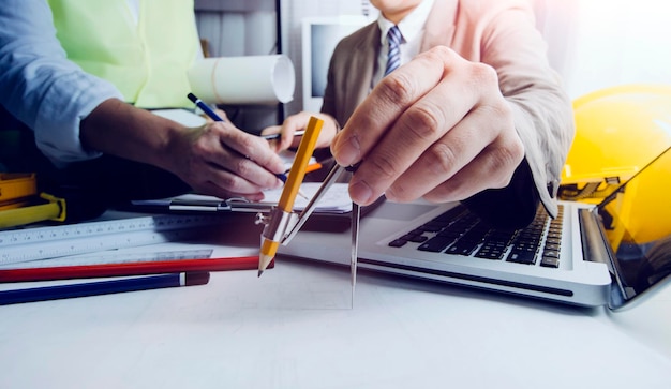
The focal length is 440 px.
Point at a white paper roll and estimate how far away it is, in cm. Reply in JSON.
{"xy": [243, 79], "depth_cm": 82.7}
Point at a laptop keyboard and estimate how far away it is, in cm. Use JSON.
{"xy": [490, 239], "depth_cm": 39.8}
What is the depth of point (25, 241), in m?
0.408
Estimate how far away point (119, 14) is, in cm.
73.6
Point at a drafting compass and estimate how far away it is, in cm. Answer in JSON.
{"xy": [295, 222], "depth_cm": 30.4}
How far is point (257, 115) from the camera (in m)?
0.945
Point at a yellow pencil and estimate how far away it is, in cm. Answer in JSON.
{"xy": [291, 189], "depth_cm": 28.9}
